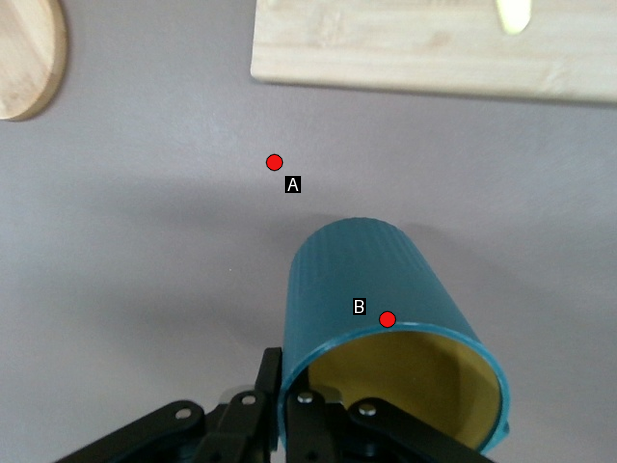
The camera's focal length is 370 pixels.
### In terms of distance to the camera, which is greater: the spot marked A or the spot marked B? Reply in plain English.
That would be the spot marked A.

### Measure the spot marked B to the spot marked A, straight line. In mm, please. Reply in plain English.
It comes to 178 mm.

